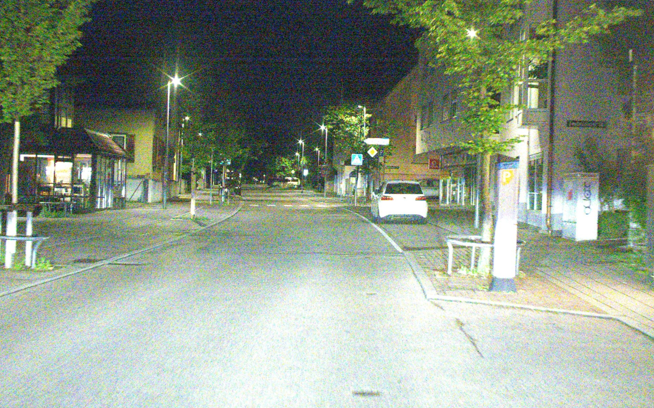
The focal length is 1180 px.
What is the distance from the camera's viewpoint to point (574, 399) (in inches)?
343

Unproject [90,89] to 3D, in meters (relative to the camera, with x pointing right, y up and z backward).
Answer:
(-12.72, 6.14, -63.39)

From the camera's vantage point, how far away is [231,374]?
963 centimetres

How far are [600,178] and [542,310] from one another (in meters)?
14.7

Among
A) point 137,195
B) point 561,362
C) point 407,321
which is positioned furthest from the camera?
point 137,195

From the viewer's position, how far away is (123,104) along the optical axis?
206 feet

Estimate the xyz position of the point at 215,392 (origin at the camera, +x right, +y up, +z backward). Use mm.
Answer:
(-828, -1396, -8779)

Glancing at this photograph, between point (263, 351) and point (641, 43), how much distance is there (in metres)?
18.8

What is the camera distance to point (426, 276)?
18748 mm

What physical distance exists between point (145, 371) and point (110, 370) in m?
0.30

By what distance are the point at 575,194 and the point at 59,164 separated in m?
31.7

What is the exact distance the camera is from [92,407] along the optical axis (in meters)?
8.14

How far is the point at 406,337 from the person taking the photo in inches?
471

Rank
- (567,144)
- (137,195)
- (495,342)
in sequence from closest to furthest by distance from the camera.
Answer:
(495,342), (567,144), (137,195)

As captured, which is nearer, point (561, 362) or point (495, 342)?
point (561, 362)

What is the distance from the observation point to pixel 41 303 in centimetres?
1480

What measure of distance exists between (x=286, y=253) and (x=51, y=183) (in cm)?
2758

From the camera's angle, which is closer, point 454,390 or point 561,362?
point 454,390

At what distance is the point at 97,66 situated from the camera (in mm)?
64988

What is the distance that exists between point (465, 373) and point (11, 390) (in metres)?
3.63

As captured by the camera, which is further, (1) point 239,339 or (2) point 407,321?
(2) point 407,321

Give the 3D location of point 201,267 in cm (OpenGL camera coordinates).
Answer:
(-223, -111, -2085)

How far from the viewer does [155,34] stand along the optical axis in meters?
67.4
